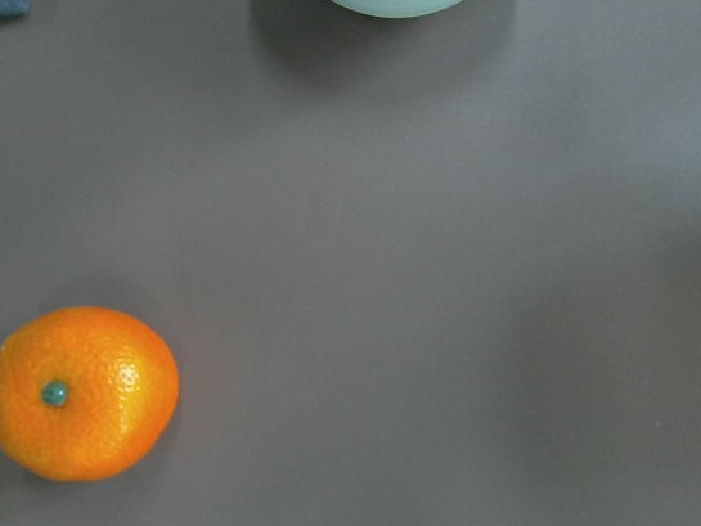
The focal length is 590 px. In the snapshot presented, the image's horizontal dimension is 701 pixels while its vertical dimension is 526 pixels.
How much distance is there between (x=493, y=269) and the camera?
0.286 m

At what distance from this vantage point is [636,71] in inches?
11.66

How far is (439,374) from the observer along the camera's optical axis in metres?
0.280

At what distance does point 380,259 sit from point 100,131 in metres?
0.155

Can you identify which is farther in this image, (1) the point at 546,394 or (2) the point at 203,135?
(2) the point at 203,135

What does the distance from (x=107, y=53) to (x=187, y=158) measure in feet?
0.234

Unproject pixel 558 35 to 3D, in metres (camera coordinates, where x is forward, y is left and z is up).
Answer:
(0.301, -0.106, 0.116)

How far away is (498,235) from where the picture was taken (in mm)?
288

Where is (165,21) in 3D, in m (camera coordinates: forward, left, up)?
(0.313, 0.096, 0.125)

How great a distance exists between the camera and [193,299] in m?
0.290

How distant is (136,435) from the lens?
242 mm

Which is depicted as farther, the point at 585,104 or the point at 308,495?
the point at 585,104

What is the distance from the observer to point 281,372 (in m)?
0.283

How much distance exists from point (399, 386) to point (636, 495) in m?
0.119

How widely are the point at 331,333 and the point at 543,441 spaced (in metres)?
0.111

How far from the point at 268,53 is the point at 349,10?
4.7 cm

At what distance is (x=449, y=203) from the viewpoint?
0.955 ft

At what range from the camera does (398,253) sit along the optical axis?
0.289 metres

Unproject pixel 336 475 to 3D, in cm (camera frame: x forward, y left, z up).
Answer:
(27.5, 0.7, -9.8)

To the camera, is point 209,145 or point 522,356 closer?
point 522,356

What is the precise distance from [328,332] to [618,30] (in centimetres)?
21.2
